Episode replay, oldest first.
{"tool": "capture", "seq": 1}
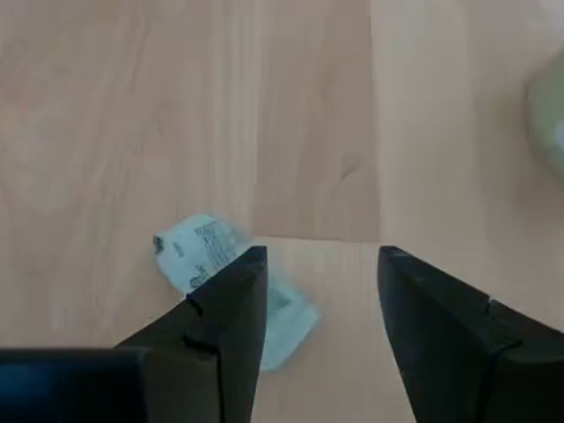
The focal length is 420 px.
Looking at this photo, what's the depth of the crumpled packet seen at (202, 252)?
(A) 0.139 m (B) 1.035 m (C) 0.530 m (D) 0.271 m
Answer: A
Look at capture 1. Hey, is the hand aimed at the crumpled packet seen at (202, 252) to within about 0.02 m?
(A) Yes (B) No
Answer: B
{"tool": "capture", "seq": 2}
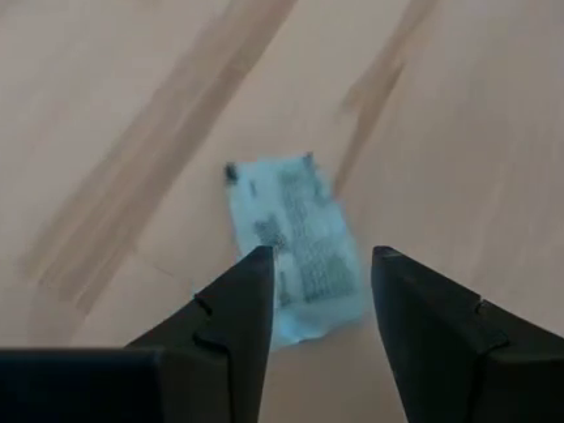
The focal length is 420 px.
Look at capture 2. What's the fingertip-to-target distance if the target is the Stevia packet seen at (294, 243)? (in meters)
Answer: 0.016 m.
